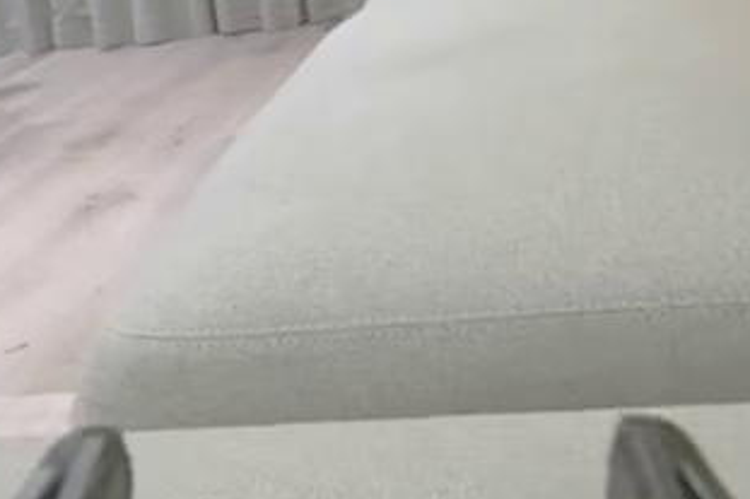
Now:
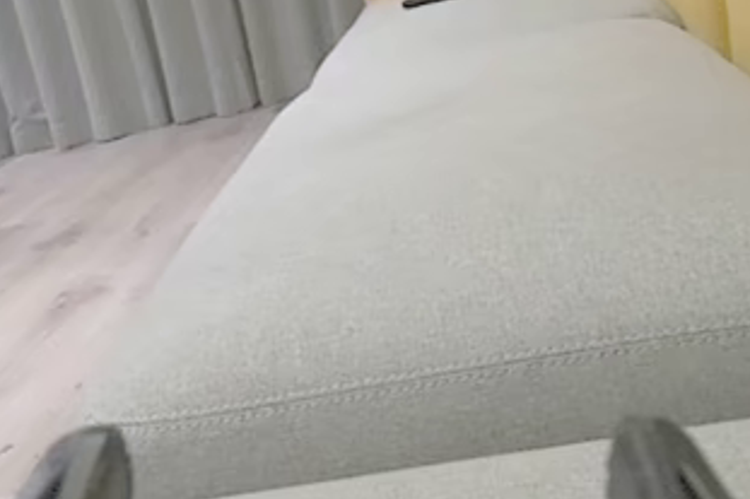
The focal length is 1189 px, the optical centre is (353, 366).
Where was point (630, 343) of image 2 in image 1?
[678, 308]
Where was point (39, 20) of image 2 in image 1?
out of view
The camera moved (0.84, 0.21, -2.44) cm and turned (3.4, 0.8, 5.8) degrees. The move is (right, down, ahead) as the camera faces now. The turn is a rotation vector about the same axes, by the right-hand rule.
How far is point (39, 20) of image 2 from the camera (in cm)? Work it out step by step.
Match in image 1: out of view, so can't triangulate
Estimated depth: about 391.0 cm
